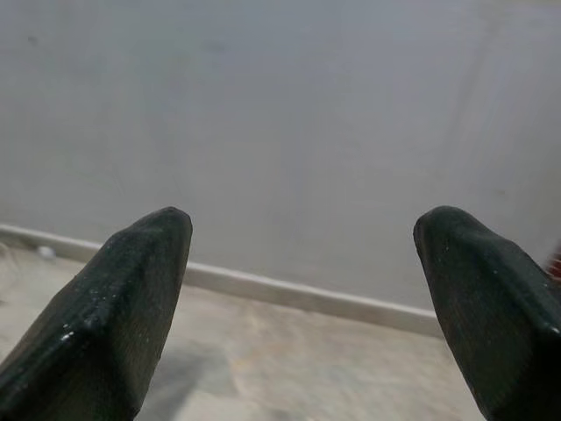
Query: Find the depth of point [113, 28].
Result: 71.6 cm
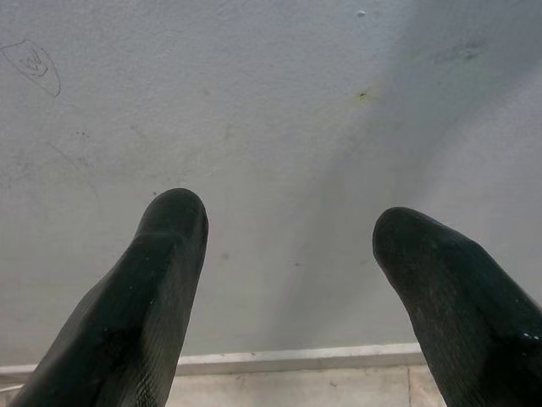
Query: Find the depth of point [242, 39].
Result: 23.6 cm
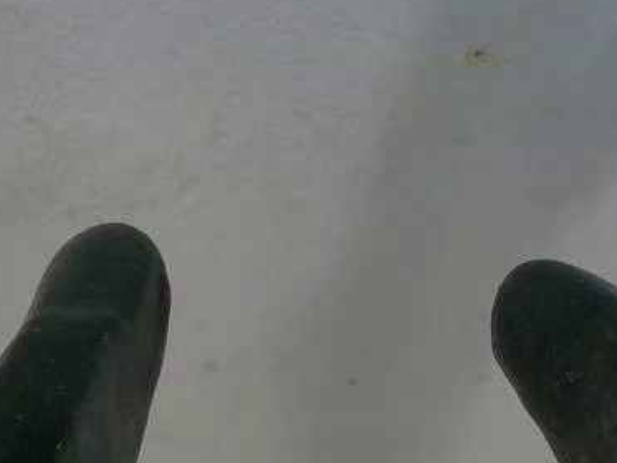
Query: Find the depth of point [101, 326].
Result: 7.3 cm
